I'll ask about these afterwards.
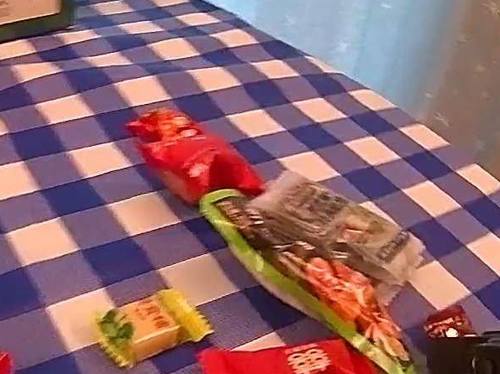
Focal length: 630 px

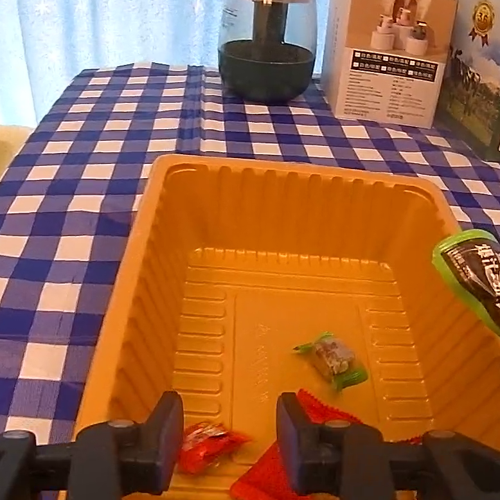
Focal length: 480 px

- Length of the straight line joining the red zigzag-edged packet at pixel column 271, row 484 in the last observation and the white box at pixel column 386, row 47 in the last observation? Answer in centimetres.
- The vector from the red zigzag-edged packet at pixel column 271, row 484 in the last observation to the white box at pixel column 386, row 47 in the last observation has a length of 50.0cm.
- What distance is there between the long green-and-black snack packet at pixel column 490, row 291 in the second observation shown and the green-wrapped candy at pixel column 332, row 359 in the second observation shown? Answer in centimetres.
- The estimated distance from the green-wrapped candy at pixel column 332, row 359 in the second observation shown to the long green-and-black snack packet at pixel column 490, row 291 in the second observation shown is 11.6cm.
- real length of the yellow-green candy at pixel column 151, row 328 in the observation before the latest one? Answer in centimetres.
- The longest side of the yellow-green candy at pixel column 151, row 328 in the observation before the latest one is approximately 4.4cm.
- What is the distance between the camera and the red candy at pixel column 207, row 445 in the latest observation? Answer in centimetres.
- Seen from the camera, the red candy at pixel column 207, row 445 in the latest observation lies at a depth of 23.6cm.
